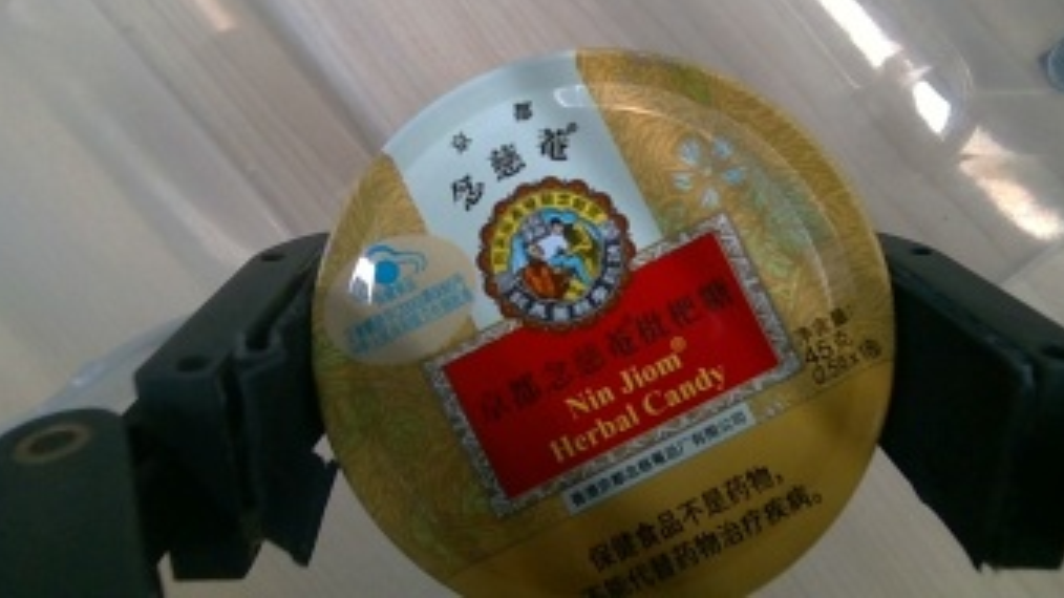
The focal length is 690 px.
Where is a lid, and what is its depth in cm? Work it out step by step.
Location: (602, 306)
Opposite edges: (316, 322), (892, 322)
Apparent span = 892 - 316 = 576 px
True span: about 6.5 cm
Depth = focal length * true span / apparent span = 690 * 6.5 / 576 = 7.8 cm
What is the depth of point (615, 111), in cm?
7.6
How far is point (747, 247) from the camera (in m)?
0.07
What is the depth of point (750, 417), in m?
0.08
